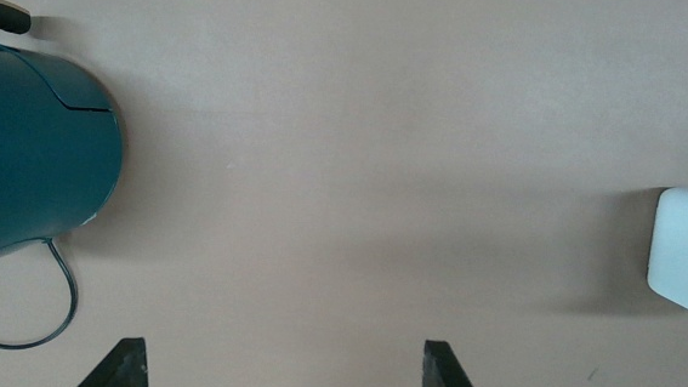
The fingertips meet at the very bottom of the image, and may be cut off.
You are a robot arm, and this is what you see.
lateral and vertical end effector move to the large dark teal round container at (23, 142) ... left: 23.9 centimeters; up: 8.5 centimeters
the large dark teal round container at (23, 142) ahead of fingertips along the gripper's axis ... 24.3 centimeters
